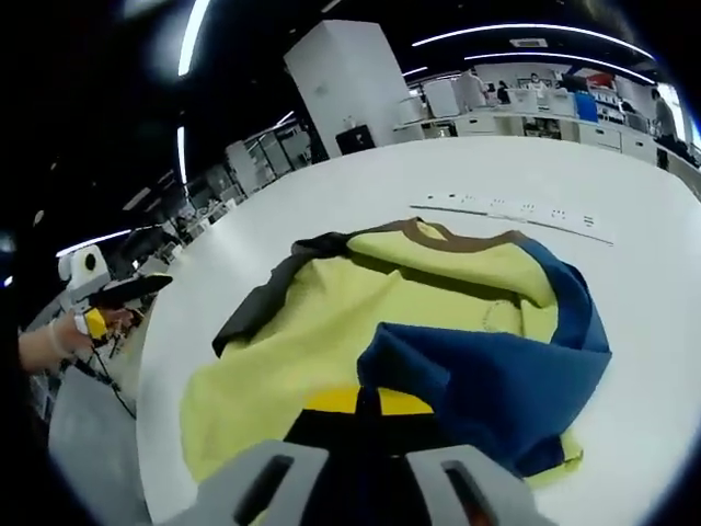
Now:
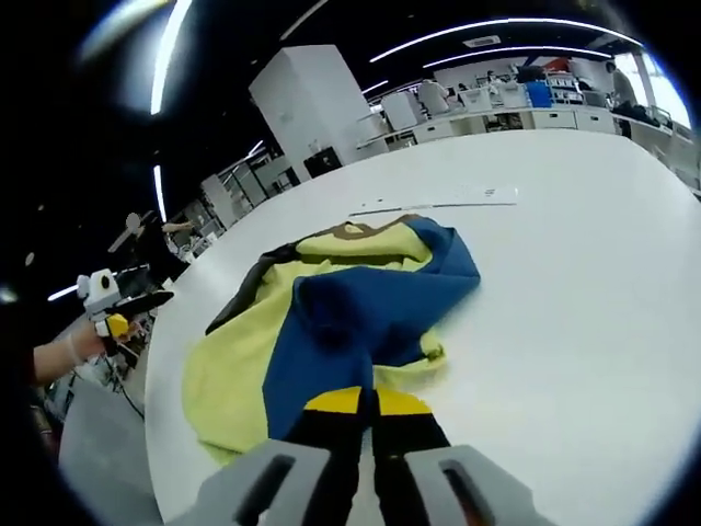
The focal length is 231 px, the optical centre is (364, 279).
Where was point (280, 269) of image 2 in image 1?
[321, 266]
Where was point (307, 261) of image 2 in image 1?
[360, 263]
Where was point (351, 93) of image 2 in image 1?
[391, 74]
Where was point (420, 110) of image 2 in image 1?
[462, 100]
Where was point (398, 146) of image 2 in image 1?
[432, 133]
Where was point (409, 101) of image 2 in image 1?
[453, 90]
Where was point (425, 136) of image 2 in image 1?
[467, 128]
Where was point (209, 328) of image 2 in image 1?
[221, 339]
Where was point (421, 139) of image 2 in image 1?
[462, 131]
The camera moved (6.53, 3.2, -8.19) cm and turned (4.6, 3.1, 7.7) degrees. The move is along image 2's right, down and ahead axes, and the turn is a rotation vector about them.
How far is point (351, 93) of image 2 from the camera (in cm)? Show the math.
In image 1: (391, 74)
Lens distortion: too large to triangulate
Depth ≈ 245.1 cm
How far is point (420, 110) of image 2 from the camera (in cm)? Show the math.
In image 1: (462, 100)
Lens distortion: too large to triangulate
Depth ≈ 191.3 cm
